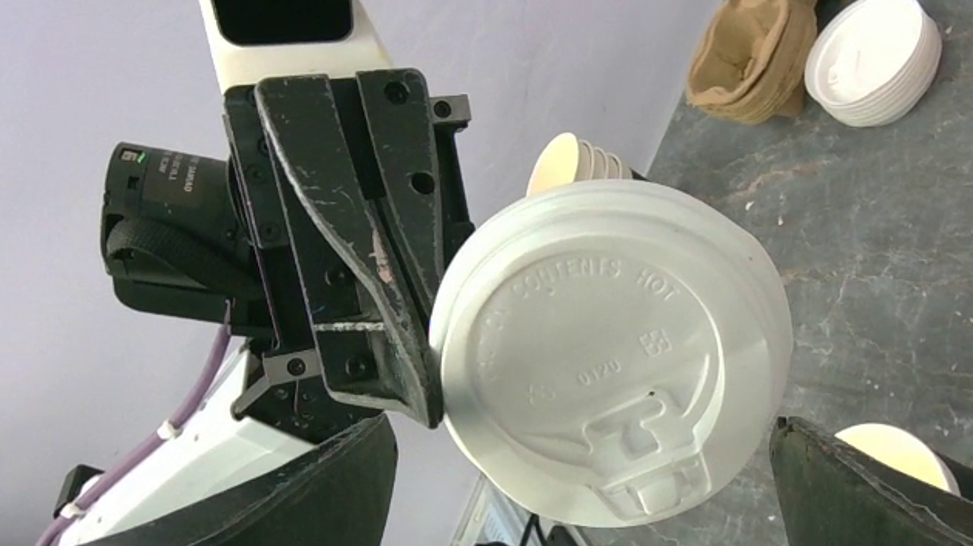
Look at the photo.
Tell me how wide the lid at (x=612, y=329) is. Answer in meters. 0.081
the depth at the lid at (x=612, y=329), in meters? 0.151
